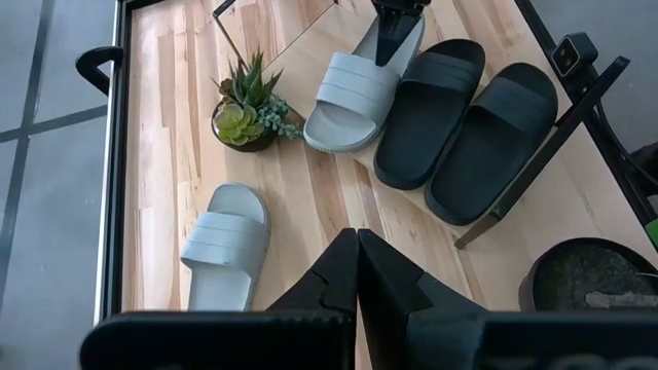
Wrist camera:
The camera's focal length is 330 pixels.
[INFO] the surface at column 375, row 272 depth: 7.7 cm
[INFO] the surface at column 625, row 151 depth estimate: 44.9 cm
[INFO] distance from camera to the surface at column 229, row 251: 43.5 cm
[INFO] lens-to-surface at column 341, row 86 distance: 45.4 cm
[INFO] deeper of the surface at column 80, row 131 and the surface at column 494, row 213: The surface at column 80, row 131
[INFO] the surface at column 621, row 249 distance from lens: 33.3 cm
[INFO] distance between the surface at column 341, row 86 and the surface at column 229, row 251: 26.6 cm
